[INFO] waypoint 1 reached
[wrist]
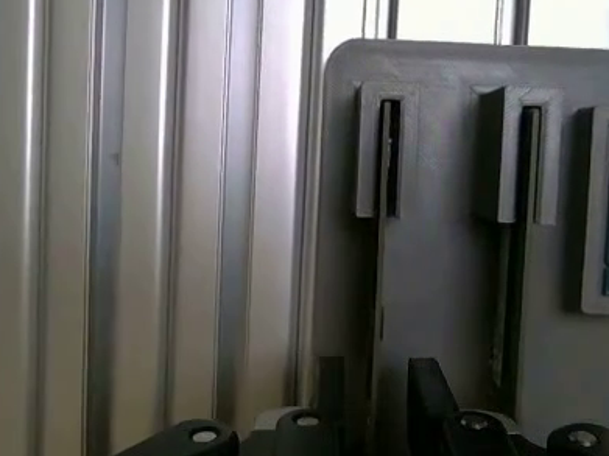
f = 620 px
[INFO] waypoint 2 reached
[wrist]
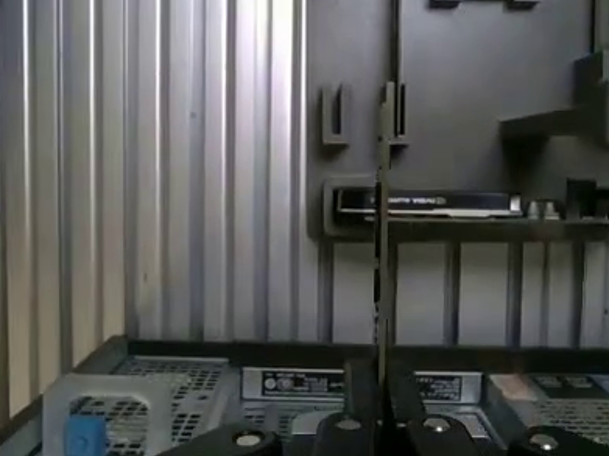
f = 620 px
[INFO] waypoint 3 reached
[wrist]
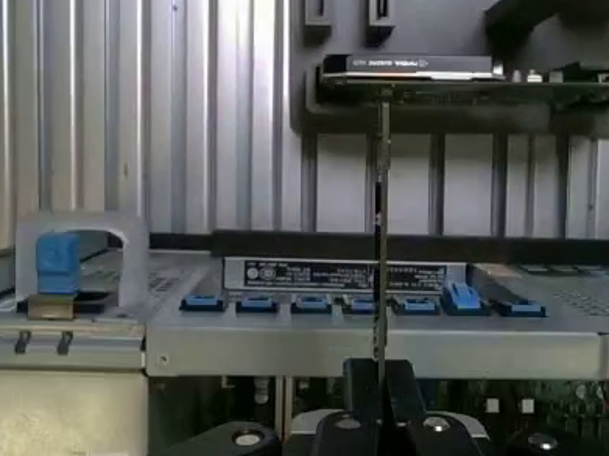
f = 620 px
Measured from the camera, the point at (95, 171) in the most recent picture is 37.1 centimetres away.
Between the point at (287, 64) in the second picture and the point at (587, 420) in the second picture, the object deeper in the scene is the point at (287, 64) in the second picture.
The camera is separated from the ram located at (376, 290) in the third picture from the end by 16.7 centimetres.
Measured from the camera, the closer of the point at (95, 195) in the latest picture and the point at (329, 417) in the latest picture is the point at (329, 417) in the latest picture.
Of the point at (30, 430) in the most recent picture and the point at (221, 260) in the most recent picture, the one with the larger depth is the point at (221, 260) in the most recent picture.
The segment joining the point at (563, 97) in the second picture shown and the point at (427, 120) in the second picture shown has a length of 8.4 centimetres.
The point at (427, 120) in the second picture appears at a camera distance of 36.2 centimetres.
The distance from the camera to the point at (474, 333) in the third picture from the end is 18.0 centimetres.
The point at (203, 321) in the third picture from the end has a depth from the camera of 19.0 centimetres.
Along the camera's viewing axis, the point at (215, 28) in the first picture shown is 18.3 centimetres out.
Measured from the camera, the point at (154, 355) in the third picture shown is 21.0 centimetres away.
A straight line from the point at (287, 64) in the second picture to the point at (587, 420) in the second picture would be 25.5 centimetres long.
